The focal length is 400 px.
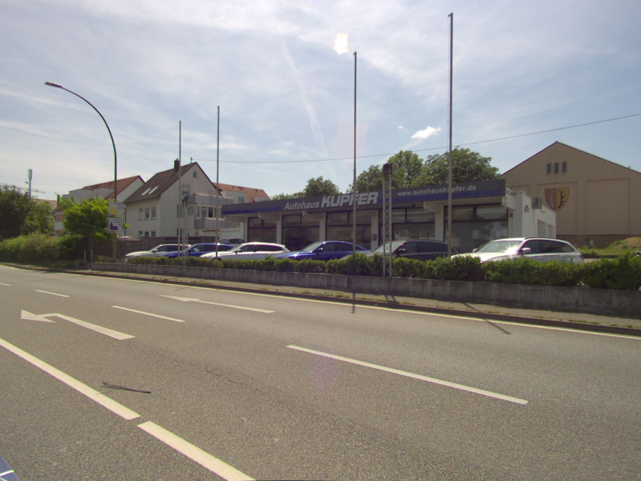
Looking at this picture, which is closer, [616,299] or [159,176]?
[616,299]

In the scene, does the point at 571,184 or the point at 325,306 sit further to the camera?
the point at 571,184

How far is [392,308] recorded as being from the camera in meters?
9.18

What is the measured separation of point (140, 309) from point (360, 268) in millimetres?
5987

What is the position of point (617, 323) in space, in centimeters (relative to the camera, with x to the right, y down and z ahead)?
(477, 131, 684)

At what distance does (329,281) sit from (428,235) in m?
20.9

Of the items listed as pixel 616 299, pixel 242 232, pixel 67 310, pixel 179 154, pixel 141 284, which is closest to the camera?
pixel 616 299

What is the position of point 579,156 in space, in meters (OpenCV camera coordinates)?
(29.14, -9.29, 47.66)

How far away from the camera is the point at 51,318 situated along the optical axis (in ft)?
25.6

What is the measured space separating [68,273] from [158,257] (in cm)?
540

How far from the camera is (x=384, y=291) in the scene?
36.0 feet

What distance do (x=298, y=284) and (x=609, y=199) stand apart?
153ft

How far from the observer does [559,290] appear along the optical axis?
27.6ft

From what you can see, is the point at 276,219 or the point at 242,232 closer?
the point at 276,219

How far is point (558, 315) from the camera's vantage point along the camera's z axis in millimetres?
7689

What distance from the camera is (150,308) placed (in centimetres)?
930

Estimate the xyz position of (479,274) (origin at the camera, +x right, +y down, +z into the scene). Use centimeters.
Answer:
(373, 78, 976)

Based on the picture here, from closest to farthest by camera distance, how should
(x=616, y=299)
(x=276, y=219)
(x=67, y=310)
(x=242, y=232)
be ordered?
(x=616, y=299) → (x=67, y=310) → (x=276, y=219) → (x=242, y=232)

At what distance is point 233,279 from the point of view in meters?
14.9

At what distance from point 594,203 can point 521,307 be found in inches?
1834

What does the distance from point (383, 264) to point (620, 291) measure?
517 cm

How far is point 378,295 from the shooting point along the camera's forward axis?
1070 cm

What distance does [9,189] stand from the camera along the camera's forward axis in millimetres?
48870
